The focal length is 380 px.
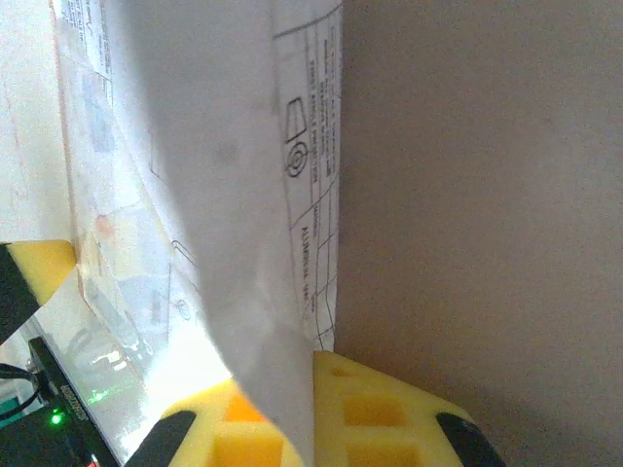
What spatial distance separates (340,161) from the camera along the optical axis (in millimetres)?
80

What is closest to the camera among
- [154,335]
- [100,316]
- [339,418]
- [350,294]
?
[339,418]

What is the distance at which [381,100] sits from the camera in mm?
72

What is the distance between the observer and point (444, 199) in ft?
0.223

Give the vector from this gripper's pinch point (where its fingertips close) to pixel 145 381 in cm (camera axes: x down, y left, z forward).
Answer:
(4.5, 8.8, 10.7)

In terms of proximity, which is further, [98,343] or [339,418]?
[98,343]

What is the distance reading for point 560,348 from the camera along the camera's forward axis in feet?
0.199

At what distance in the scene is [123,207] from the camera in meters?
0.162

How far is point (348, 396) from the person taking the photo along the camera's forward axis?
70mm

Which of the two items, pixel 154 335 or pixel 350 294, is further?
pixel 154 335

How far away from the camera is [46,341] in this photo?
0.374 metres

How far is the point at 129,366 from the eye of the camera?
0.212 m

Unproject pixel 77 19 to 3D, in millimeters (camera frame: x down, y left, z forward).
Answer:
(-80, 87, 142)

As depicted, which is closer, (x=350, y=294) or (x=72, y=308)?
(x=350, y=294)

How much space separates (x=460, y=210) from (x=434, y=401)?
0.034 metres

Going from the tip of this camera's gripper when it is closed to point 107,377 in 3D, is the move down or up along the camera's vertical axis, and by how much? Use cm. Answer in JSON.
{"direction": "down", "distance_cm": 6.1}

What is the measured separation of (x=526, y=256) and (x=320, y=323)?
0.147ft

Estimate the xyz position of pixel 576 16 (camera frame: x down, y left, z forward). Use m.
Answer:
(-0.029, -0.035, 0.050)

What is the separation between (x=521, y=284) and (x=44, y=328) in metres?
0.425

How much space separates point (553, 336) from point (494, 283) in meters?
0.012

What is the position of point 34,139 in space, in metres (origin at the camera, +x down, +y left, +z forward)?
(-0.057, 0.166, 0.229)

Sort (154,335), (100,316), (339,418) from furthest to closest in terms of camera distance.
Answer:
(100,316) → (154,335) → (339,418)

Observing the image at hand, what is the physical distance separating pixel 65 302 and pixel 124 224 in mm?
159

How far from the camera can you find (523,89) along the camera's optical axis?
0.183 ft

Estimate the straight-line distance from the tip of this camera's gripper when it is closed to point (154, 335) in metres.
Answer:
0.111

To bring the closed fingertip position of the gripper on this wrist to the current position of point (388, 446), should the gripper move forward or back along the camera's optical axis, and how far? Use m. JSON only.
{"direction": "back", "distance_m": 0.036}
